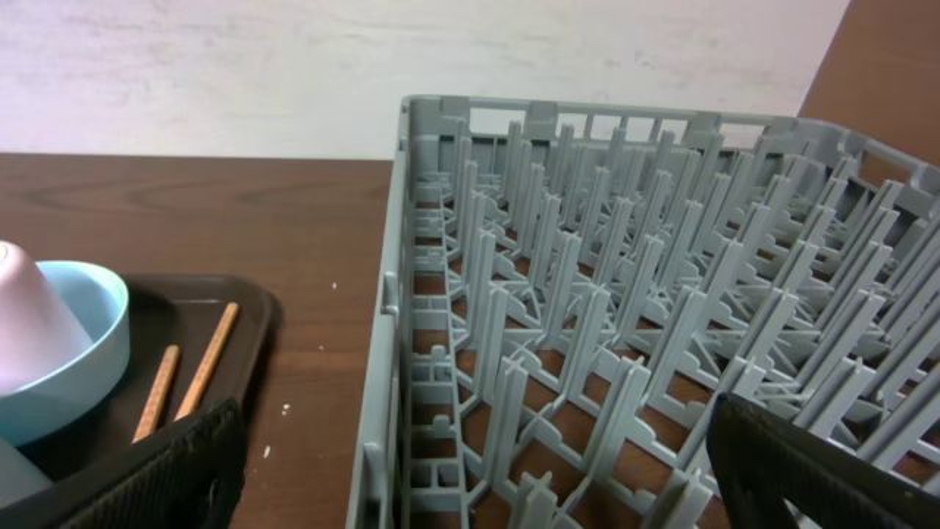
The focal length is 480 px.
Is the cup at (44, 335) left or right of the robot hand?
left
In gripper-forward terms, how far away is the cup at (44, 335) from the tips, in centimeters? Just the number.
13
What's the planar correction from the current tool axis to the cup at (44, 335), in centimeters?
left 21, then down 6
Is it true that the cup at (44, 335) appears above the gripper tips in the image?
yes
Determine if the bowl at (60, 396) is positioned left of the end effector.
yes
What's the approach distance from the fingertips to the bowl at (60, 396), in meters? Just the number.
0.12
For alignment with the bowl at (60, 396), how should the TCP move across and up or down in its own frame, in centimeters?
left 21, then down 9
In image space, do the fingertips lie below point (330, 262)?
yes
